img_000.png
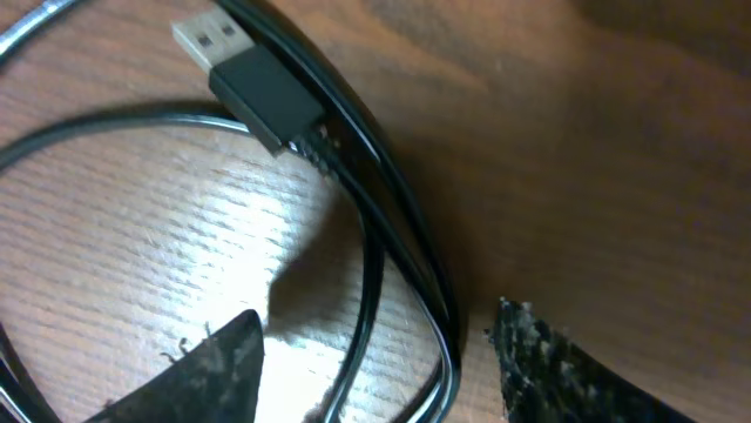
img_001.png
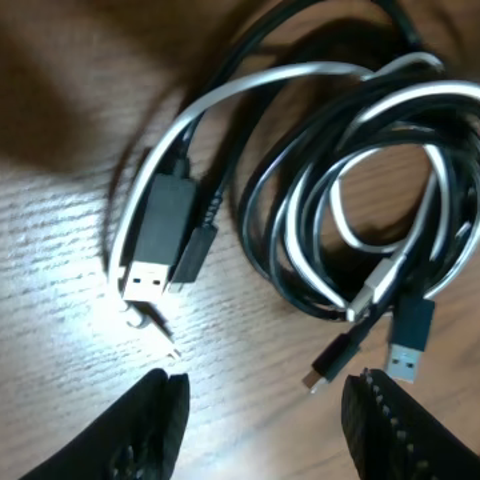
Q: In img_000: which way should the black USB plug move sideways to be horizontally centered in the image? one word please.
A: Right
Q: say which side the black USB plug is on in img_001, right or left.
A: Right
